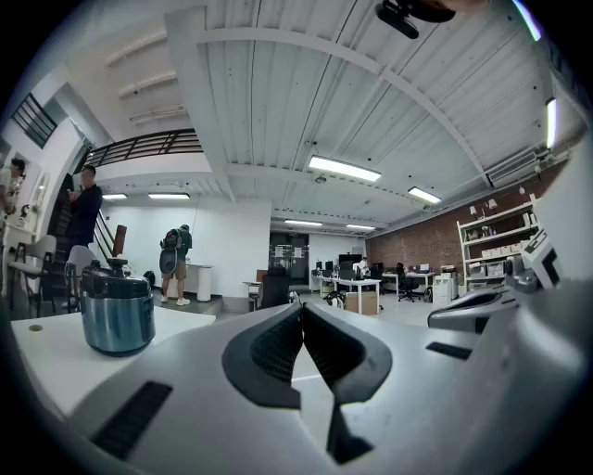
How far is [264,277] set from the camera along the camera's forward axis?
2394mm

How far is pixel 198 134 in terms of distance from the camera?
4.411ft

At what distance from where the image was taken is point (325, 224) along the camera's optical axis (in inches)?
191.28

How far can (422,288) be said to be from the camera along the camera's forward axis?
342.4 cm

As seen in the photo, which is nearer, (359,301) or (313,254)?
(359,301)

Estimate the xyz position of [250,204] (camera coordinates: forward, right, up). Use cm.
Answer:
(349.6, -128.8, 83.8)

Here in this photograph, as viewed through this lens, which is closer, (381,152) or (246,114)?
(246,114)

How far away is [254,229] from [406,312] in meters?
4.073

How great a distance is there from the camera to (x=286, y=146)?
6.424 ft

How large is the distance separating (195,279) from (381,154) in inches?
179.83

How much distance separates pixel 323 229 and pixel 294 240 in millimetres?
1126

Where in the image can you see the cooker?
(117, 310)

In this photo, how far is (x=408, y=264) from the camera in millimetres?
4389

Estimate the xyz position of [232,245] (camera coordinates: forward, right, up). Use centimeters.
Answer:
(314.6, -161.7, -20.7)

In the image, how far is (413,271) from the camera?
403.9cm

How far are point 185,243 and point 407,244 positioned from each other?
6549 mm

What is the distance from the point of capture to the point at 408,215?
442.5 cm

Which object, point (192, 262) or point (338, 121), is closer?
point (338, 121)
